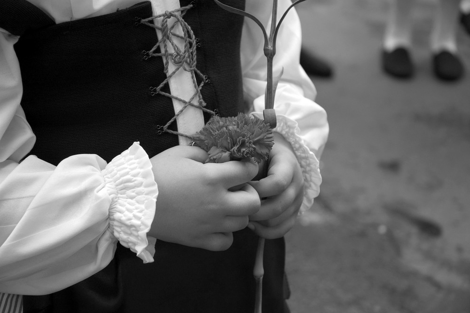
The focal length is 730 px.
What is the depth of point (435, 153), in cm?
147.4
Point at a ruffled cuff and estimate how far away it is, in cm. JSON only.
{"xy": [132, 200], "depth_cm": 53.0}
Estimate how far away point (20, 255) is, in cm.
51.0
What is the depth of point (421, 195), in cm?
132.4
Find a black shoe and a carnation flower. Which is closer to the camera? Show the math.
Black shoe: at (397, 63), depth ≈ 182.6 cm
Carnation flower: at (235, 138), depth ≈ 52.5 cm
Comparison: 52.5 < 182.6
Closer to the camera: carnation flower
